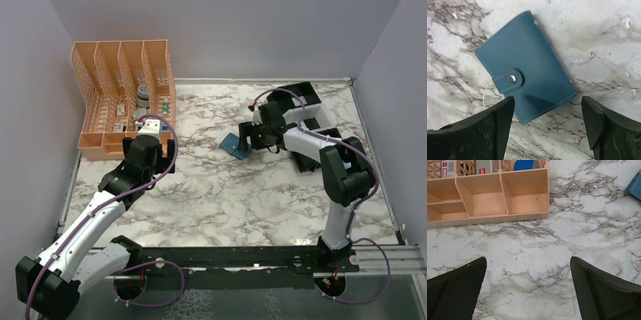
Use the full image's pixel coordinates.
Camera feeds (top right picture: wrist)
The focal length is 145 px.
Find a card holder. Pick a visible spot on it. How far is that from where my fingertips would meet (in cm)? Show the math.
Where the fingertips would meet: at (548, 98), depth ≈ 14.9 cm
Card holder: at (524, 66), depth ≈ 15.5 cm
Forward = object depth - fingertip depth = 15.5 - 14.9 = 0.6 cm
Right of the fingertips ≈ -2.6 cm
Down from the fingertips ≈ -3.4 cm
Total distance = √(forward² + right² + down²) = √(0.6² + (-2.6)² + (-3.4)²) = 4.3 cm
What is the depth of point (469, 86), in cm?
20.6
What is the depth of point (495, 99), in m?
0.20
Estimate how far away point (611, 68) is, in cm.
15.3
